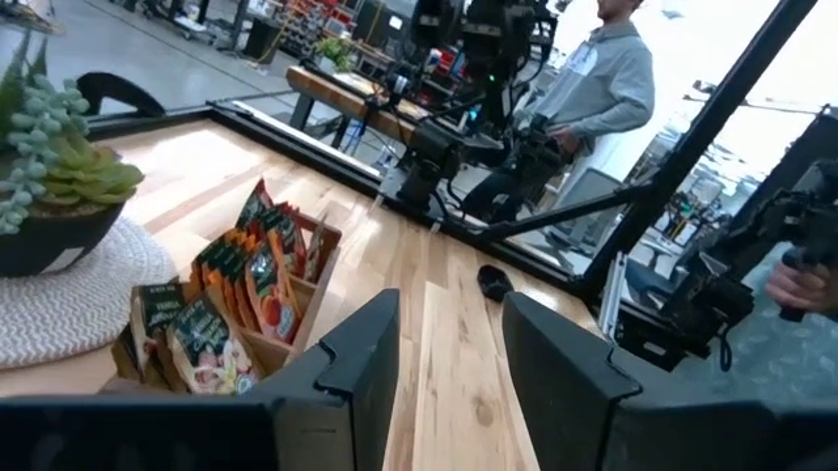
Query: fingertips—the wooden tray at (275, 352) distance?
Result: 198mm.
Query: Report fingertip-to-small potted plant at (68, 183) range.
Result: That's about 278mm.
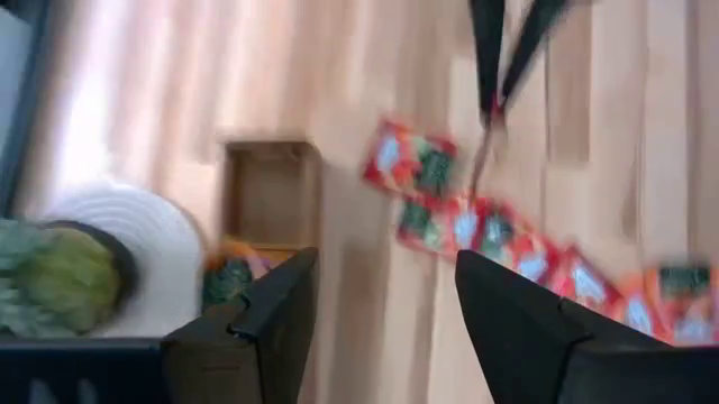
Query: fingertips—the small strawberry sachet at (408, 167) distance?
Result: 219mm.
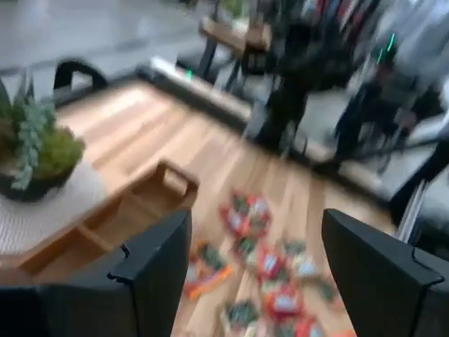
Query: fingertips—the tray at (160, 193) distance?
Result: 367mm.
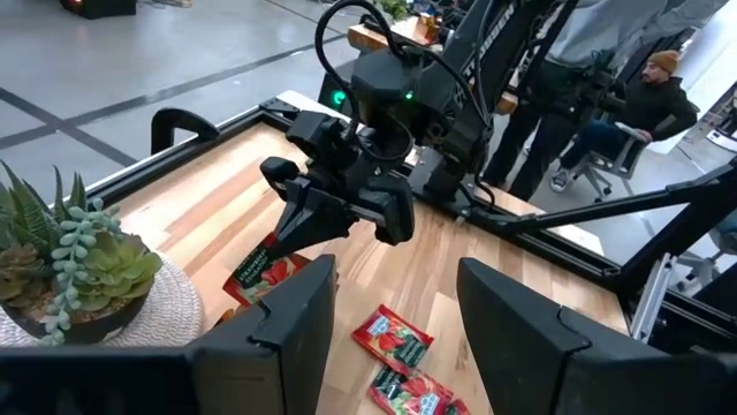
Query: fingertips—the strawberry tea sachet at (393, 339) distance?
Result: 336mm.
